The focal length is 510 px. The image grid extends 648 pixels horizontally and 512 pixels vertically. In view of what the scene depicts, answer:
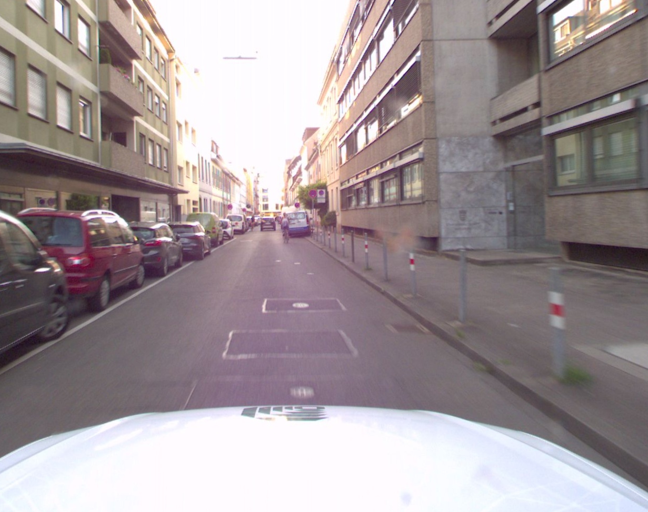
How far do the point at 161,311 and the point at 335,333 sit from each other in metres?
3.33

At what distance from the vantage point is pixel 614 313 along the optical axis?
719cm

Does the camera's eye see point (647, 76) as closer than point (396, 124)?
Yes

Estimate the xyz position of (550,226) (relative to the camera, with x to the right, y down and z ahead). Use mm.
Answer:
(5527, -775, 13190)

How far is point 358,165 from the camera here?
95.0 feet

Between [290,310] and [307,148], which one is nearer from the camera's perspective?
[290,310]

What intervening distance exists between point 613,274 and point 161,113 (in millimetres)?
25857

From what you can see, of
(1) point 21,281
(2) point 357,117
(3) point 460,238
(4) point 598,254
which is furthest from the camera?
(2) point 357,117

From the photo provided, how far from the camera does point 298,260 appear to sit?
18.1 meters

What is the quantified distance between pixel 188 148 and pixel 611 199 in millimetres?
32646

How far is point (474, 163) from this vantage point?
16124 mm

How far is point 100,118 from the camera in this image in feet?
62.0

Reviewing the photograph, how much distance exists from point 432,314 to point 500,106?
10.1 meters

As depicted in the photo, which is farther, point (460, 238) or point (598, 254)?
point (460, 238)

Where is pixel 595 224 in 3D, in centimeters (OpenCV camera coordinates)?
(570, -70, 1140)

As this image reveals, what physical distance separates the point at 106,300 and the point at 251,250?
14487 mm

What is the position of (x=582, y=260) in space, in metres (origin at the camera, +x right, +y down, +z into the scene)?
(5.97, 0.06, 12.57)

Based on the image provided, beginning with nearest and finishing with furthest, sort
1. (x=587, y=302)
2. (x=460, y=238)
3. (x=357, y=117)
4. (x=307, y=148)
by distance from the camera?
(x=587, y=302) < (x=460, y=238) < (x=357, y=117) < (x=307, y=148)

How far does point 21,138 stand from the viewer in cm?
1283

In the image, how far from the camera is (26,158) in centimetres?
1184

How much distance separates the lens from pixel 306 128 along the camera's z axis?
72.7m

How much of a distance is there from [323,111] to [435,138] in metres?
33.5

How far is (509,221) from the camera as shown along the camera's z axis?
16.4 m
